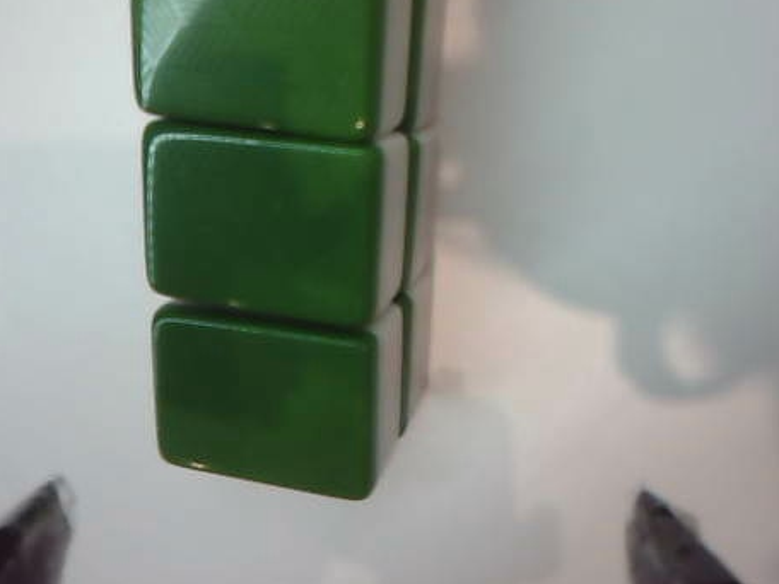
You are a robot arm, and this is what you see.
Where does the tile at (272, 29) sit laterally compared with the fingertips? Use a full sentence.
Seen from the wrist camera, the tile at (272, 29) is offset from the fingertips by 0.6 inches left.
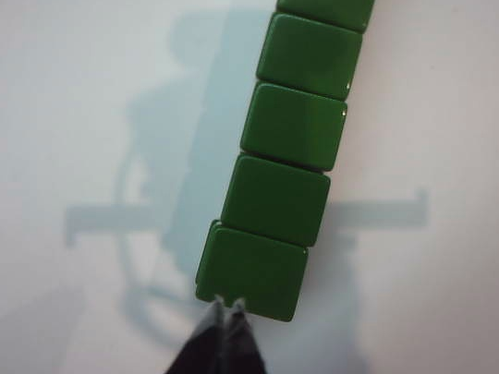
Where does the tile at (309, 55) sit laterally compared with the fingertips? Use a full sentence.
Seen from the wrist camera, the tile at (309, 55) is offset from the fingertips by 1.1 inches right.
